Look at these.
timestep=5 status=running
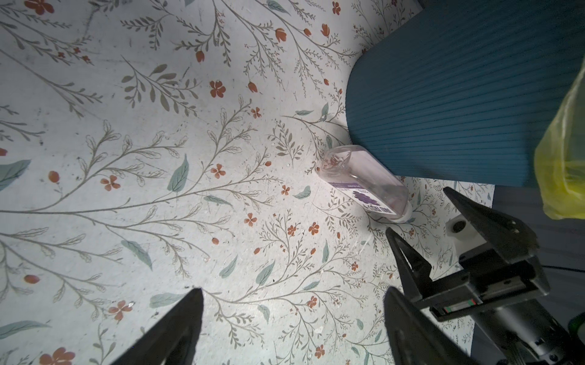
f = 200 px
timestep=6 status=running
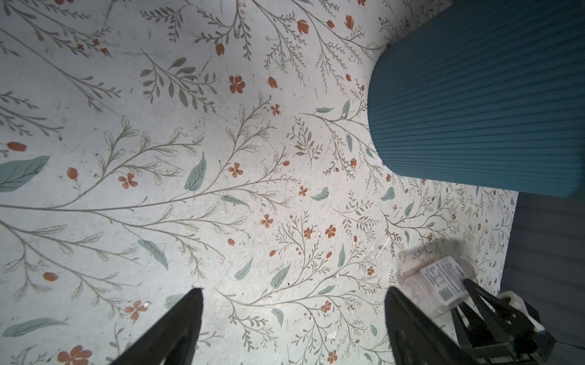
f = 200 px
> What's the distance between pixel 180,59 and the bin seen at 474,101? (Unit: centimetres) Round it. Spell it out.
Twenty-six centimetres
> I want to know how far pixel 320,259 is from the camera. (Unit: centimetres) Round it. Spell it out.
Twenty-seven centimetres
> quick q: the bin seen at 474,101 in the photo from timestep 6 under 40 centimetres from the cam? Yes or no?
Yes
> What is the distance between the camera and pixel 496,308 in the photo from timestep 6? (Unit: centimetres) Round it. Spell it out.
Twenty-nine centimetres
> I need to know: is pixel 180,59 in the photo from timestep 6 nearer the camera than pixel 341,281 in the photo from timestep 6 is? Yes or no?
Yes
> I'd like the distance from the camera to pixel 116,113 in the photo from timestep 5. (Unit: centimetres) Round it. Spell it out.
Seventeen centimetres
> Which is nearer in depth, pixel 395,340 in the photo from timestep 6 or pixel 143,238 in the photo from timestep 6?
Pixel 395,340 in the photo from timestep 6
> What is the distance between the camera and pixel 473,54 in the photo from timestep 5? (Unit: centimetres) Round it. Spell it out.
Seventeen centimetres
